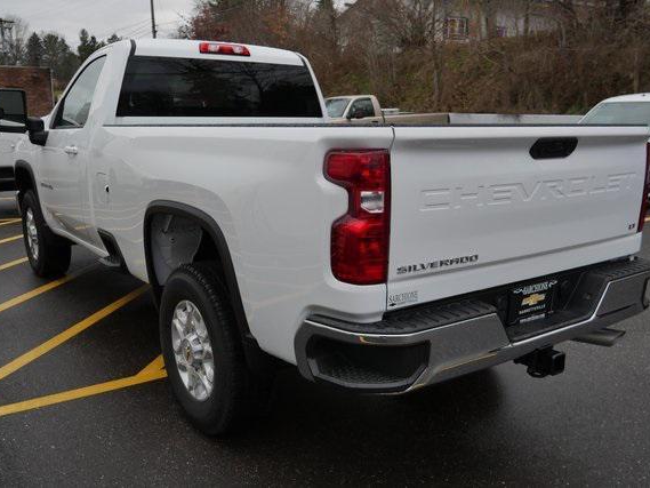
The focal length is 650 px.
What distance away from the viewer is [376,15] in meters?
30.1

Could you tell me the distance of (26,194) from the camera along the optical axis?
6.25 metres

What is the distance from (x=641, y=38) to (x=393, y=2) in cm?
1393

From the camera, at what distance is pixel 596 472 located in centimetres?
298

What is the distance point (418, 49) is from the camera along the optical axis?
2898 centimetres

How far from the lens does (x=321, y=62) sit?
35.6m

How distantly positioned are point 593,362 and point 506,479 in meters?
1.60

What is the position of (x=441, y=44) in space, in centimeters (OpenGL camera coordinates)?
(481, 825, -2676)

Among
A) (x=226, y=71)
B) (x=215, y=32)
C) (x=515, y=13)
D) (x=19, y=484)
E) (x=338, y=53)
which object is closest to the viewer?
(x=19, y=484)

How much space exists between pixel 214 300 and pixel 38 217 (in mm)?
3628

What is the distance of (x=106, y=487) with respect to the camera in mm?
2922

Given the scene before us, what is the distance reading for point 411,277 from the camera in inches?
97.2

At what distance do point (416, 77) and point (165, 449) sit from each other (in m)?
27.7

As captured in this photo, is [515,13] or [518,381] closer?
[518,381]

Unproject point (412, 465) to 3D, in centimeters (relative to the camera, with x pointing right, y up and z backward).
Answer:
(42, -105, -307)

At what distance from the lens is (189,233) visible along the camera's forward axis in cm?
382

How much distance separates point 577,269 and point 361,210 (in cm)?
136

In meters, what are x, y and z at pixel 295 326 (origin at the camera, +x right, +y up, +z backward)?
(-0.12, -0.32, -2.57)

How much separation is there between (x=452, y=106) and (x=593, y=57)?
708cm

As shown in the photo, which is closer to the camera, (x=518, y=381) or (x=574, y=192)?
(x=574, y=192)

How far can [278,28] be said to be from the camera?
126ft

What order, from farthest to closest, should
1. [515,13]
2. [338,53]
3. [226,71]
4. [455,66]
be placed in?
[338,53], [455,66], [515,13], [226,71]

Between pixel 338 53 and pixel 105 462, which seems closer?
pixel 105 462
